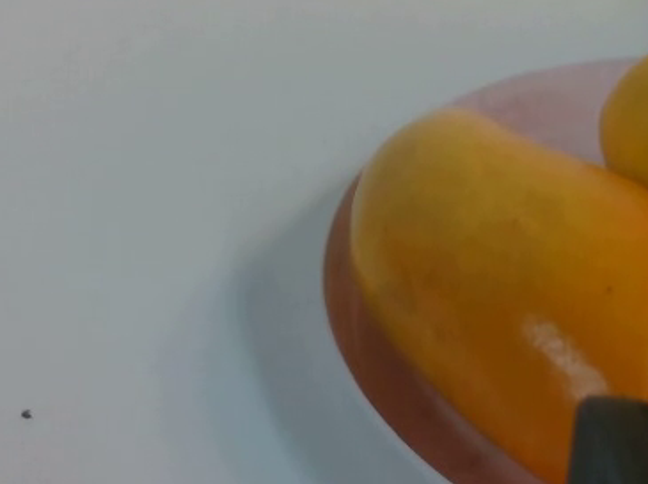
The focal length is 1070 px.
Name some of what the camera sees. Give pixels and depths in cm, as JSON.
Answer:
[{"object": "orange fruit", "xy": [533, 281], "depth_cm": 22.6}]

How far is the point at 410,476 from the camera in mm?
257

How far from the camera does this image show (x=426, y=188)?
9.88 inches

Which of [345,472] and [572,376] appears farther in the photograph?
[345,472]

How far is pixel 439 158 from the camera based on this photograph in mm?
257

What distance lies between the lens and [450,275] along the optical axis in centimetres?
23.7

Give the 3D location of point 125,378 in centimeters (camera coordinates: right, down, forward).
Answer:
(-5.4, 3.7, 28.6)

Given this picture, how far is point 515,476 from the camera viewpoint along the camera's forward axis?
0.239 meters

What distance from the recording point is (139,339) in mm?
296

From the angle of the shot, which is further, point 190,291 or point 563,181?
point 190,291

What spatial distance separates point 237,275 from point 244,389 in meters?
0.043

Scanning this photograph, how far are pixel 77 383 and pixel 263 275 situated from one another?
0.205 feet

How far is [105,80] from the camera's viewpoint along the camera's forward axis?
0.395m

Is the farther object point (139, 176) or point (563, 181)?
point (139, 176)

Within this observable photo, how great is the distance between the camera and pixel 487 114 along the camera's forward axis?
33.4cm

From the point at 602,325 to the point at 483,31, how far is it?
203mm

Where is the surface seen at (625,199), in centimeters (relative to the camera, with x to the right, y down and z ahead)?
(6.5, -0.9, 24.0)

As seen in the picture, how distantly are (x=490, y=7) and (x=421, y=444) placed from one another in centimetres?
21.2
